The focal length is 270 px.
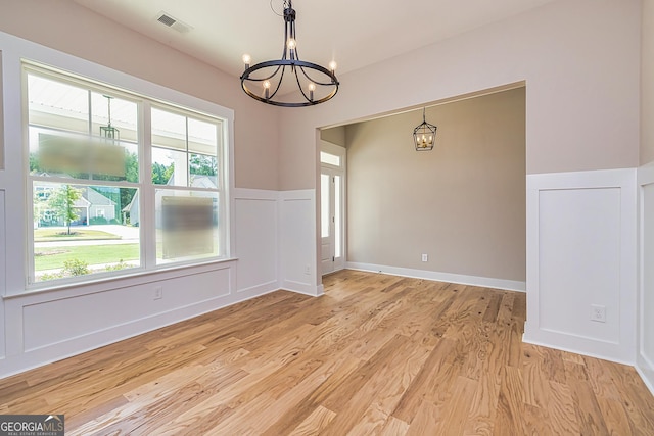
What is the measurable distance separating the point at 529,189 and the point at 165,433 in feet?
10.9

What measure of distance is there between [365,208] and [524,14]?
12.2 ft

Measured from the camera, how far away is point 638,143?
2143mm

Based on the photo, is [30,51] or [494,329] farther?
[494,329]

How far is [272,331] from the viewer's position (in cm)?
284

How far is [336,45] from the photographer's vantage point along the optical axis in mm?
3105

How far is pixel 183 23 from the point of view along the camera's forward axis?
107 inches

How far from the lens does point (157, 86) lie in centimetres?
297

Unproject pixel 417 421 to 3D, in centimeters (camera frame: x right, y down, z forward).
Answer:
(53, 119, 160)

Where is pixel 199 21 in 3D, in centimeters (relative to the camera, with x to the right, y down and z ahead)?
(-126, -194, 270)

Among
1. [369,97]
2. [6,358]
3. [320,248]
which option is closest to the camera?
[6,358]

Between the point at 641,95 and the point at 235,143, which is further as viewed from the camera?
the point at 235,143

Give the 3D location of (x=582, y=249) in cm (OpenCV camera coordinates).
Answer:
(219, 27, 234)

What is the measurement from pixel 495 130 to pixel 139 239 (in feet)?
16.8

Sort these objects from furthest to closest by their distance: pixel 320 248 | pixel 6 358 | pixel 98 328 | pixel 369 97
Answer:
pixel 320 248
pixel 369 97
pixel 98 328
pixel 6 358

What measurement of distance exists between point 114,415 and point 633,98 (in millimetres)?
4320

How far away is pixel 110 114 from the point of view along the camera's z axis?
2725 millimetres

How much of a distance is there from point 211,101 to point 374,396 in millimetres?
3641

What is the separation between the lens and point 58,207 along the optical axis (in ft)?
7.95

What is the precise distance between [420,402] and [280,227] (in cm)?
319

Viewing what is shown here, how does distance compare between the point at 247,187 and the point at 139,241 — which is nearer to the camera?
the point at 139,241

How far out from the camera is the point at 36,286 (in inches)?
88.7

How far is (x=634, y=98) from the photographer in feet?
7.06
